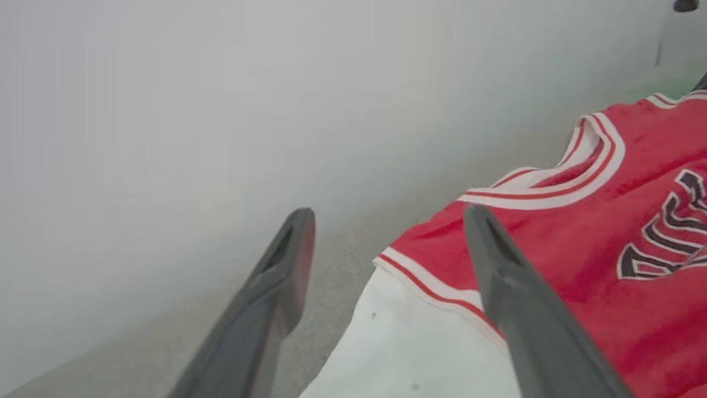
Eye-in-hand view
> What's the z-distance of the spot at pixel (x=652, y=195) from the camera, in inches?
Approximately 8.8 inches.
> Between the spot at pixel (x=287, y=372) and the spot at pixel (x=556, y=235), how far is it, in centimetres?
About 18.4 centimetres, straight-line.
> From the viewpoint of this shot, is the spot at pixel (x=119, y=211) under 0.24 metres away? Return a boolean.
false
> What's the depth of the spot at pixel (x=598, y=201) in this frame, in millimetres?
Estimated at 243 millimetres.
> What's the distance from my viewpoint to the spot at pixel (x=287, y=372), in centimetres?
The spot at pixel (x=287, y=372) sits about 23.3 centimetres away.
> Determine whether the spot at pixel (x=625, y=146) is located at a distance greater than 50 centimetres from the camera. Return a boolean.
false
